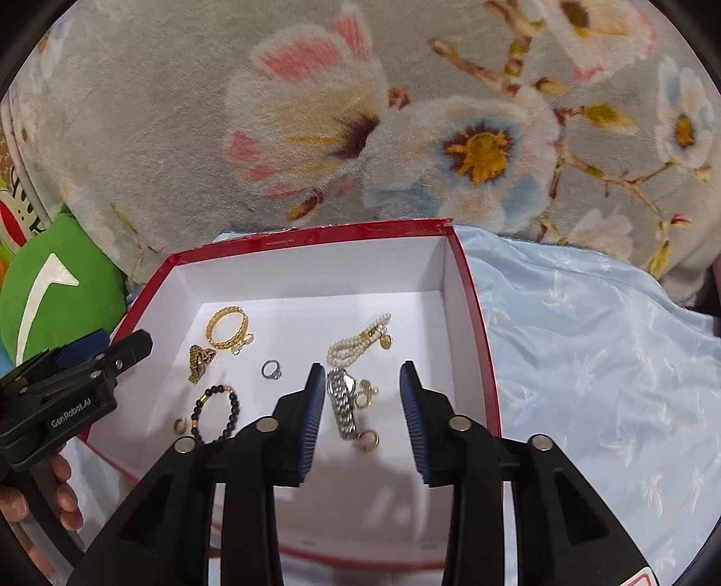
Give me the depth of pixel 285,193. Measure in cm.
28.3 centimetres.
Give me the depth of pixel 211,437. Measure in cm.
21.2 centimetres.
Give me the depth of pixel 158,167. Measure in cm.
24.1 centimetres.
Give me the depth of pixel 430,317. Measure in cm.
27.0 centimetres.
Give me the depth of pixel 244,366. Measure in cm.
26.5 centimetres.
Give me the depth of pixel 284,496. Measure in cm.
17.6 centimetres.
